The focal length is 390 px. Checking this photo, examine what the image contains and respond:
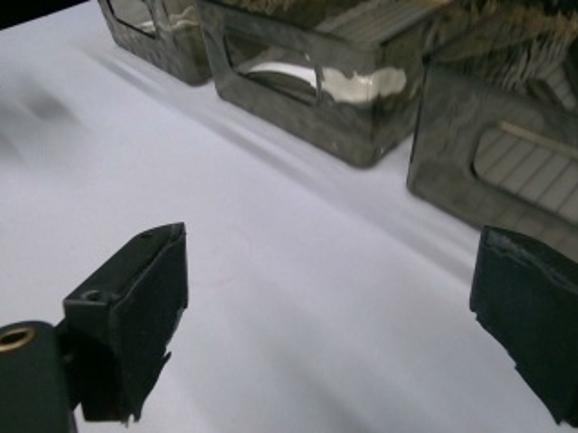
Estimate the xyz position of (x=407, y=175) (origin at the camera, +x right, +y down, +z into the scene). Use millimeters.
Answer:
(65, -22, 215)

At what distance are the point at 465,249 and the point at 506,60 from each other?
0.127 meters

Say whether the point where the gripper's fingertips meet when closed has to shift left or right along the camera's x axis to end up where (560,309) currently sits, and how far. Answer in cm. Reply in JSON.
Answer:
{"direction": "right", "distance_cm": 3.9}

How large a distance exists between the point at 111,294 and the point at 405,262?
0.152m

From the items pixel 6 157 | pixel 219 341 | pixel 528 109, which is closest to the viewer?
pixel 528 109

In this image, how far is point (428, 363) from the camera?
157 millimetres

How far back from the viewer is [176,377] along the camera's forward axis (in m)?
0.164

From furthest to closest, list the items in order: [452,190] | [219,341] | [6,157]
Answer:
1. [6,157]
2. [452,190]
3. [219,341]

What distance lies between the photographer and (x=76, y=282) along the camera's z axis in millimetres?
203

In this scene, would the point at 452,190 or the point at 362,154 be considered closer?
the point at 452,190

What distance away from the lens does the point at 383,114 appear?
0.710 ft

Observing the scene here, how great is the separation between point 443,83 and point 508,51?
0.103 m

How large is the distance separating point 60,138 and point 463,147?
28.0cm

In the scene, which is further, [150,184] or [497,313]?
[150,184]

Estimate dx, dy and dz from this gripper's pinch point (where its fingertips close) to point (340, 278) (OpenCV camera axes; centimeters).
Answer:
(1.5, 2.1, 7.5)

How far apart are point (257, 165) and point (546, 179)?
16.6 cm

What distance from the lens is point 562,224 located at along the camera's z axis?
0.526ft

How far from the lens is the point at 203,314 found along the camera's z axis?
183 millimetres

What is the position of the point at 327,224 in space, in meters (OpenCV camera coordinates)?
(0.021, 0.004, 0.210)

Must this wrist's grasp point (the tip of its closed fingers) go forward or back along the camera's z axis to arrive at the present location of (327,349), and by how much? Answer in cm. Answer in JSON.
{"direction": "forward", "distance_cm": 5.3}

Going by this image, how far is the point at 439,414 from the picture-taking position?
5.67 inches

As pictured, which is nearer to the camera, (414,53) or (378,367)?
(378,367)

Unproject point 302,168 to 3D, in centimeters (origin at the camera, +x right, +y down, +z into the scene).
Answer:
(0.8, -2.9, 24.2)

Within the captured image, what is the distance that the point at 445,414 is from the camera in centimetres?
14.4

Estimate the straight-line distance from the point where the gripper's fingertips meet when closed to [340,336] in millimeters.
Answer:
72

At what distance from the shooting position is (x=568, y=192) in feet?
0.683

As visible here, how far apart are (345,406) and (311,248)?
0.254ft
